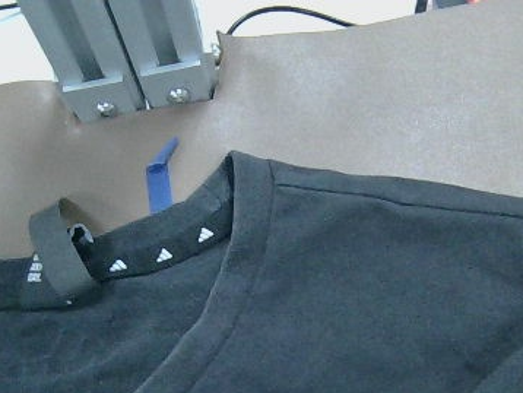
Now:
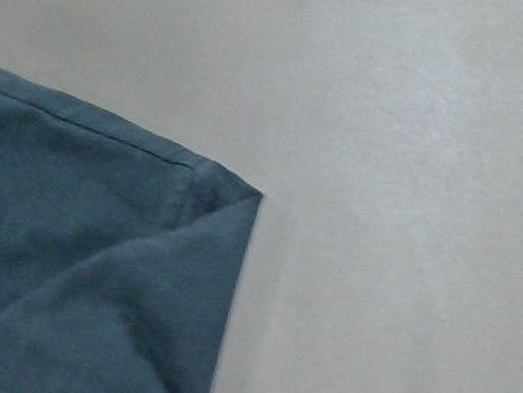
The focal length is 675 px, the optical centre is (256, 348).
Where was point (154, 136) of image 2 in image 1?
[521, 199]
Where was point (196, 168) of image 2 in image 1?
out of view
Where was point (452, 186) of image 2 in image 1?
out of view
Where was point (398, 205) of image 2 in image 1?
out of view
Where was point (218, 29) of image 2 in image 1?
out of view
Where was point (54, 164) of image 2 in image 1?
[415, 256]
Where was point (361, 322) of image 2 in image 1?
out of view
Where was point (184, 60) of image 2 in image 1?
[515, 113]
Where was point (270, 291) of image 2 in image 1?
out of view
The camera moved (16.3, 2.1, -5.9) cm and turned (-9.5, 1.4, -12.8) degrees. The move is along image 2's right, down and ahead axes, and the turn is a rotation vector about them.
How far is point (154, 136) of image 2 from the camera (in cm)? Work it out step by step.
Same point in image 1: (521, 199)
Lens distortion: small
Corrected for the turn = (521, 199) rotated by (9.5, -1.4, 12.8) degrees = (553, 144)
Shift in x = 553 − 154 = 399 px
Pixels from centre = 553 − 256 = 297 px
Depth = (focal length × move right − pixels from centre × move ahead) / shift = (675 × 16.3 − 297 × (-5.9)) / 399 = (11002.5 − (-1752.3)) / 399 = 12754.8 / 399 = 32.0 cm
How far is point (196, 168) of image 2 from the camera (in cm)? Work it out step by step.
Same point in image 1: out of view, so can't triangulate
Estimated depth ≈ 31.0 cm
